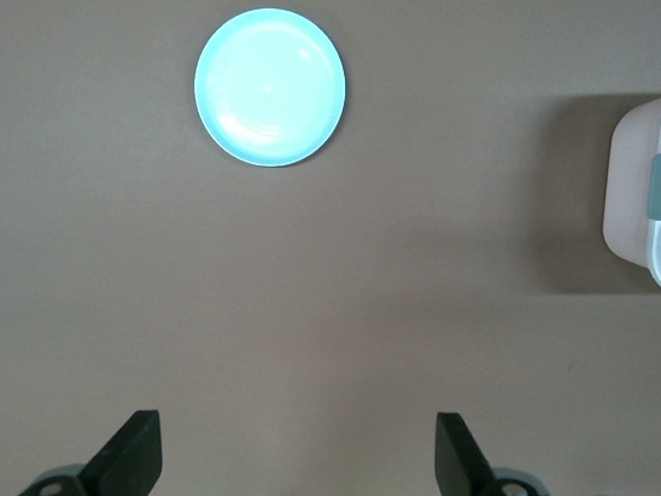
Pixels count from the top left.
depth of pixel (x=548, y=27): 58.1 cm
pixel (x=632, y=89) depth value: 59.2 cm
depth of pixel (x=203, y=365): 65.1 cm
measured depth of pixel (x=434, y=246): 62.4 cm
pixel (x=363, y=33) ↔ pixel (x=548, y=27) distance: 22.7 cm
